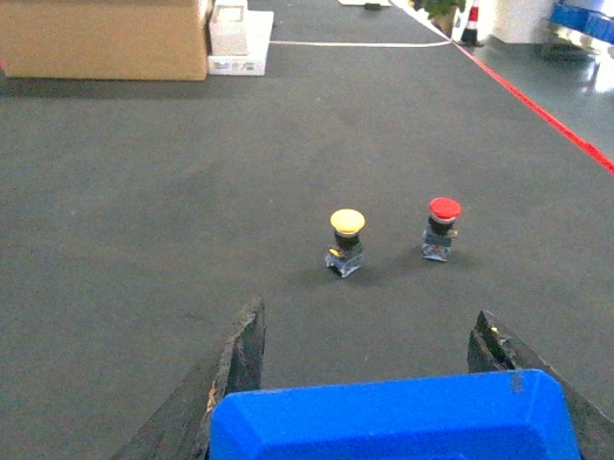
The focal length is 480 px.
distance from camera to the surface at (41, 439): 41.6cm
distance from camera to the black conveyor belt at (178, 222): 67.7cm
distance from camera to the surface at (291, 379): 46.6cm
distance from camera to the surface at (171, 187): 75.3cm
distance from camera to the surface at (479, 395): 6.3cm
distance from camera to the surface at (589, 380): 46.6cm
